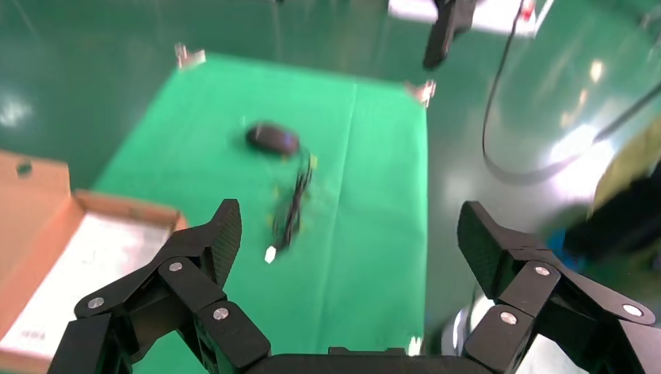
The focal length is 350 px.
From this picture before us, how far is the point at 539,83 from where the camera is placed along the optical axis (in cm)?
74.4

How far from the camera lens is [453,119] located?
66.3 centimetres

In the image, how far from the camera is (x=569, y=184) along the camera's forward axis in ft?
1.996

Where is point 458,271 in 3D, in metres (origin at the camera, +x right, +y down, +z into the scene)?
(0.186, 0.123, 0.500)

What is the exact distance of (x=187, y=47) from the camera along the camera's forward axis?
703 mm

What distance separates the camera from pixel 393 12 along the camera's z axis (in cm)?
82.5

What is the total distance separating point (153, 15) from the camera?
0.744m

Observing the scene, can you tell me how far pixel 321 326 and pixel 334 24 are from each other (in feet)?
2.126

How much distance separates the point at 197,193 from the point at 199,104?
190 millimetres

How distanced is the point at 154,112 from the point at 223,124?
0.124 m

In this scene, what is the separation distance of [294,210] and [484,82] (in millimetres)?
505

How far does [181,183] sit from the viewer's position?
531 mm

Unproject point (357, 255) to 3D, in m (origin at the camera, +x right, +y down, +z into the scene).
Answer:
(0.038, 0.097, 0.489)

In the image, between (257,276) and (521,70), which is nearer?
(257,276)

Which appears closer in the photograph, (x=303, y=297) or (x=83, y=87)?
(x=303, y=297)

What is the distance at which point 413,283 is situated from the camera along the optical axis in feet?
1.557

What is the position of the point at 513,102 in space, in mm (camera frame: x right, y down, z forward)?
(377, -173, 705)

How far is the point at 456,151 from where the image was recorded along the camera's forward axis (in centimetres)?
62.2

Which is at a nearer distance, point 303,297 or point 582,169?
point 303,297

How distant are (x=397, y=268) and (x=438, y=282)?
0.062 metres

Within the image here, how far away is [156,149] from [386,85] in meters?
0.439
